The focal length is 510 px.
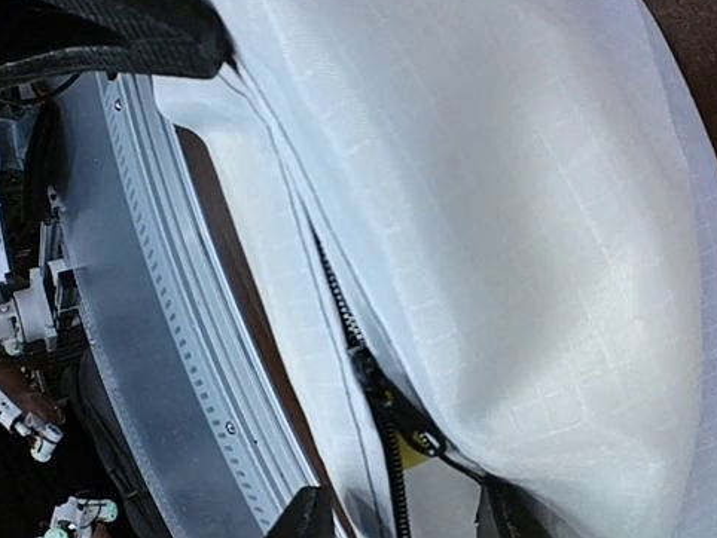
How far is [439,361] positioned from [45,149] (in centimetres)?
71.1

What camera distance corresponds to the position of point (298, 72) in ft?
0.187

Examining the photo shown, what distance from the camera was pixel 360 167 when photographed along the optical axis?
6.0 cm

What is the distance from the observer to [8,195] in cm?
279.9

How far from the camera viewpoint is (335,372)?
0.087 m

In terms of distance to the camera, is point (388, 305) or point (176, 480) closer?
point (388, 305)

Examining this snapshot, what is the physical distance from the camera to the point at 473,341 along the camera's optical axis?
0.230 ft

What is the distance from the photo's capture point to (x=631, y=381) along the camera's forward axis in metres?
0.066

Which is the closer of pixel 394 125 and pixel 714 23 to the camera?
pixel 394 125

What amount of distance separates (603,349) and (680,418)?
0.057 feet

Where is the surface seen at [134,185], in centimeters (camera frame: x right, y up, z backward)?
(-18.8, 6.8, -39.1)

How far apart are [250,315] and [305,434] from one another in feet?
0.250

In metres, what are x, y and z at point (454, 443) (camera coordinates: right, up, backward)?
(0.015, -0.029, -0.079)

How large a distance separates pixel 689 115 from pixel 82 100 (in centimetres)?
57.0

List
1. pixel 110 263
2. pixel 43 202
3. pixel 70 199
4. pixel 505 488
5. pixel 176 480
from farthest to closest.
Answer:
pixel 43 202, pixel 70 199, pixel 176 480, pixel 110 263, pixel 505 488

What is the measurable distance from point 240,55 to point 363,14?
0.065ft

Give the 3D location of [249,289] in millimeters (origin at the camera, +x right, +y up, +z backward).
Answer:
(-62, -12, -284)

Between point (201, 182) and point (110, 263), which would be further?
point (110, 263)

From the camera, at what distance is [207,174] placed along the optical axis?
293 mm

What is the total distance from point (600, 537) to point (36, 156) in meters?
0.741

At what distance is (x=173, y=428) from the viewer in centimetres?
47.6

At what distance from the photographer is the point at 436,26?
0.198 feet

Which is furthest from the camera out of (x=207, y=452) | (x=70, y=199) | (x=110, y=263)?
(x=70, y=199)
